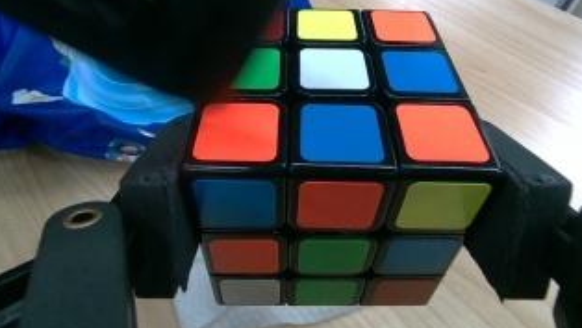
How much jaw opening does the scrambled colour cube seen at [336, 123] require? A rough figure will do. 5 centimetres
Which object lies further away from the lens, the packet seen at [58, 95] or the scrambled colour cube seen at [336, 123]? The packet
